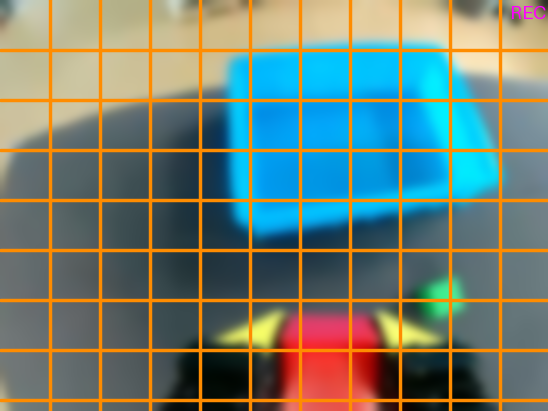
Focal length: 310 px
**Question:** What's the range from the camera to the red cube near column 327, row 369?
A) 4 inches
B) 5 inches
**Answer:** A)

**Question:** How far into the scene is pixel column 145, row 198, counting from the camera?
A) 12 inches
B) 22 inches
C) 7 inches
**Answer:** A)

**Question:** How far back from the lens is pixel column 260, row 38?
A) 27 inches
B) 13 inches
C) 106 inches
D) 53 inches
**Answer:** D)

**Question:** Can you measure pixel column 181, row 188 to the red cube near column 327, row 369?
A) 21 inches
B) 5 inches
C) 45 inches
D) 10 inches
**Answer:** D)

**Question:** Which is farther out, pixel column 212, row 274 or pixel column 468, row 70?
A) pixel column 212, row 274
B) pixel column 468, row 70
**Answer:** B)

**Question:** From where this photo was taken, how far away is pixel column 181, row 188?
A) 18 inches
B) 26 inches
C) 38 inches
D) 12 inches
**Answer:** D)

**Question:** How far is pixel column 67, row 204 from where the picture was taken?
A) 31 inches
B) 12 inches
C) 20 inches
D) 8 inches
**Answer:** B)

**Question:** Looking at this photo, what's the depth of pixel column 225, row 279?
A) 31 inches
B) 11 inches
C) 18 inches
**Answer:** B)

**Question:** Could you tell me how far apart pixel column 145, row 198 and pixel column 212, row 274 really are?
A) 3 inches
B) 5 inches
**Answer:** B)

